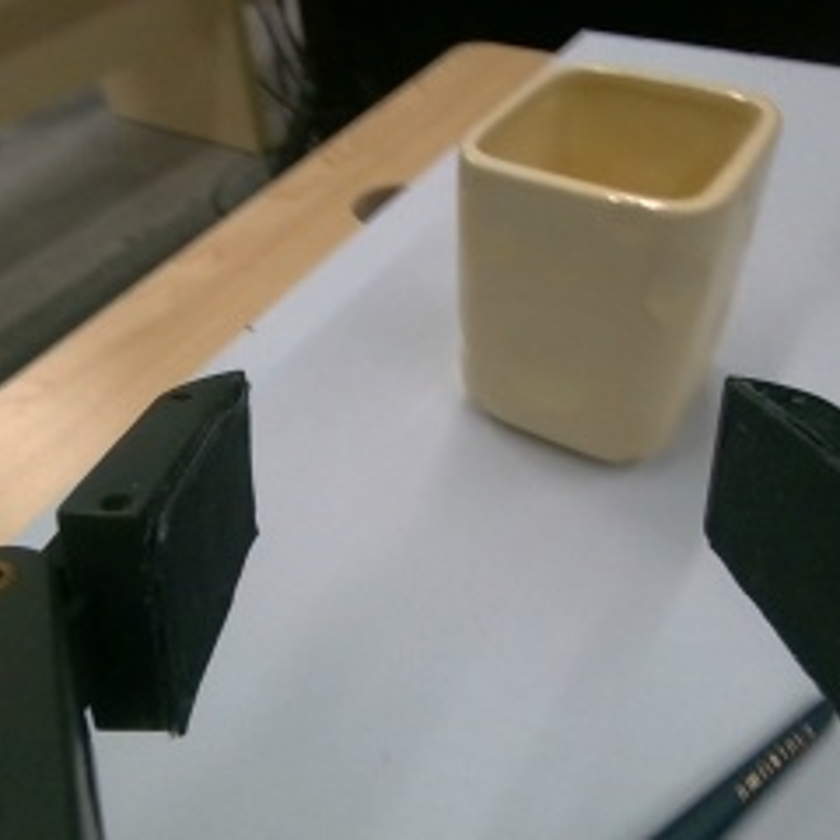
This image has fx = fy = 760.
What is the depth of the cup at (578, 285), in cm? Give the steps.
Physical size ≈ 13.0 cm
Edge pixels: (537, 434), (637, 73)
Size in pixels = √((637 - 537)² + (434 - 73)²) = 375 px
Depth = focal length · physical size / size in pixels = 760 · 13.0 / 375 = 26.3 cm
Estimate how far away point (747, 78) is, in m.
0.49
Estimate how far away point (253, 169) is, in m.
1.91
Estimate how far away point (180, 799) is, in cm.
21.2
